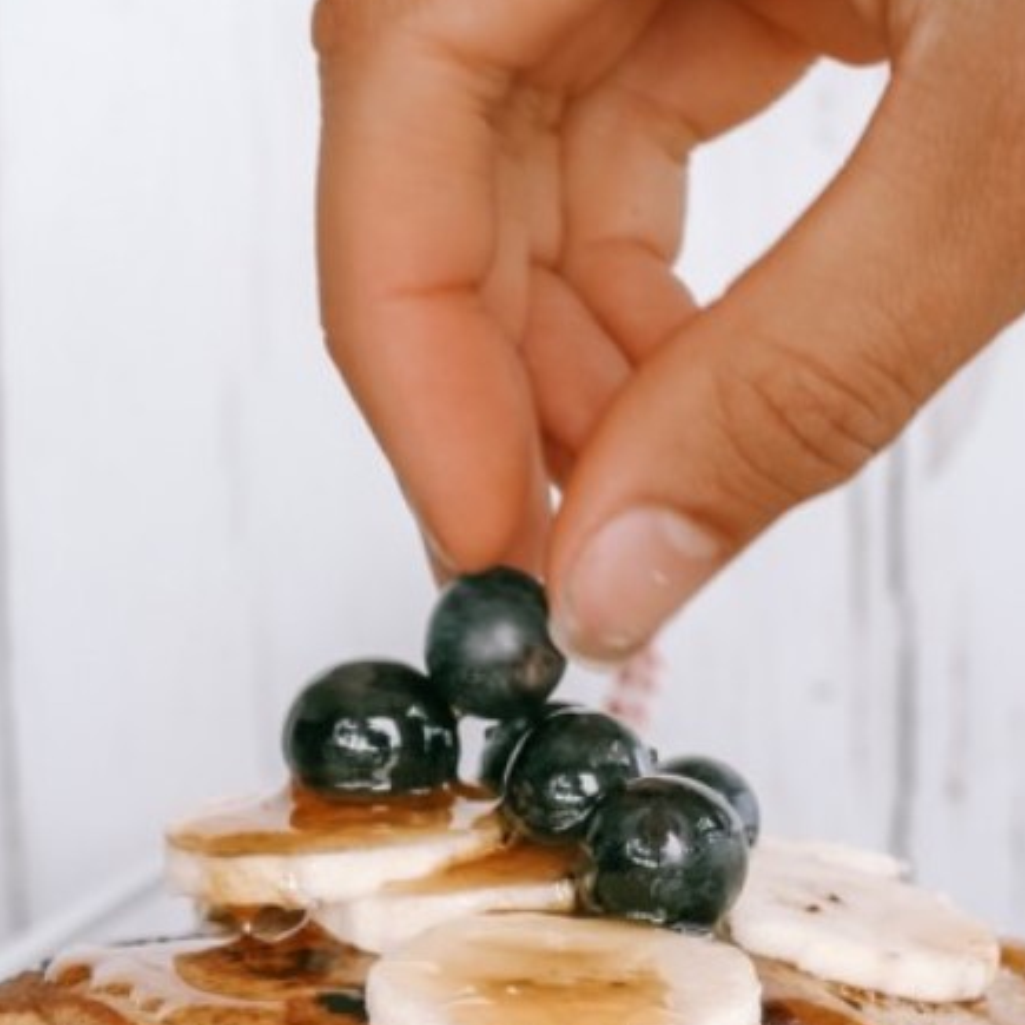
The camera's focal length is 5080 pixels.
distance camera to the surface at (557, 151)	538 mm
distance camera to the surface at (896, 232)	441 mm
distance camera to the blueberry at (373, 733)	444 mm
